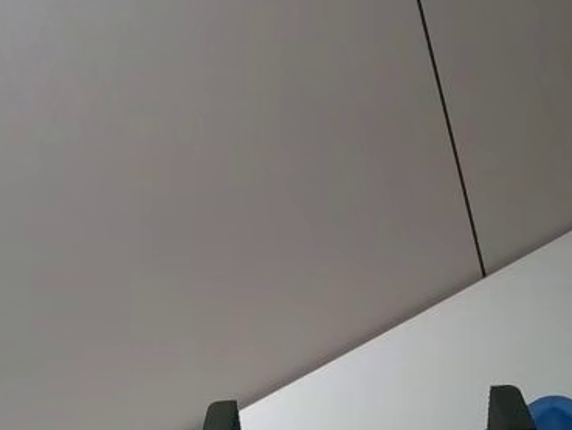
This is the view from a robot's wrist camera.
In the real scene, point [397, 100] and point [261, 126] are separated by 0.140 m, point to point.
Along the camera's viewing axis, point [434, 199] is 0.610 m out.
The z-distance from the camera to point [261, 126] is 0.527 m.
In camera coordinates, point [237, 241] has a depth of 0.535 m.
